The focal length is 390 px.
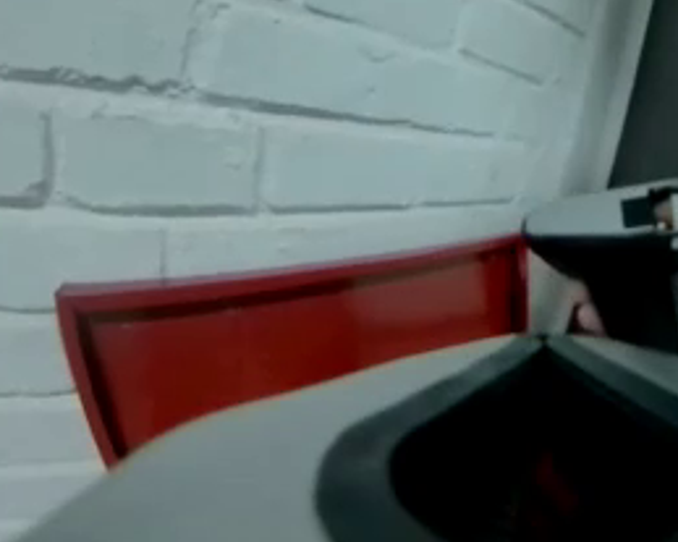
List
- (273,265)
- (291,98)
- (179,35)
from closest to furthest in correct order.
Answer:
1. (179,35)
2. (291,98)
3. (273,265)

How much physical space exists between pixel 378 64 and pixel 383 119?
0.039m

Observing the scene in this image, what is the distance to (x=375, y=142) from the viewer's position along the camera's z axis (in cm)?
27.5

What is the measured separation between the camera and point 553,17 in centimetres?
27.3

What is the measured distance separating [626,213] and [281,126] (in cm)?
20.8

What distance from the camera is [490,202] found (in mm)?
349

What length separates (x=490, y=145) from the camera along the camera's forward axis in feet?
1.040

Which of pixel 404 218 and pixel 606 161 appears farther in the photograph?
pixel 606 161

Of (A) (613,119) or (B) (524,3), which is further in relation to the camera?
(A) (613,119)

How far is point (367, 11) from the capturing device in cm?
22.5

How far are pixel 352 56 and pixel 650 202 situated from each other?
204 mm

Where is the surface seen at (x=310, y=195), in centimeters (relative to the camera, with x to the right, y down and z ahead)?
(-2.0, -5.0, 27.6)

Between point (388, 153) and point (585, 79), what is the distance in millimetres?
238

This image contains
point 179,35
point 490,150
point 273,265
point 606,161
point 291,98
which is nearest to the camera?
point 179,35

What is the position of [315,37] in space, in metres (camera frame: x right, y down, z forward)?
(-0.024, -0.137, 0.225)

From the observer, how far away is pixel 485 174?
1.085ft

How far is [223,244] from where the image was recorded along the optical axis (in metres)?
0.270

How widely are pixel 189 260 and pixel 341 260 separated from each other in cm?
10.4

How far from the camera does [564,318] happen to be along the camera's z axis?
0.462 metres

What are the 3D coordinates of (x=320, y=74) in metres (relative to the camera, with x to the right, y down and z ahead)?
(-0.018, -0.119, 0.238)

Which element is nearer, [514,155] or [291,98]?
[291,98]

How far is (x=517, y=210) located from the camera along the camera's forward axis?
14.59 inches

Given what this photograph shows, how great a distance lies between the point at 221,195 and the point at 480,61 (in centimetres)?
21.4
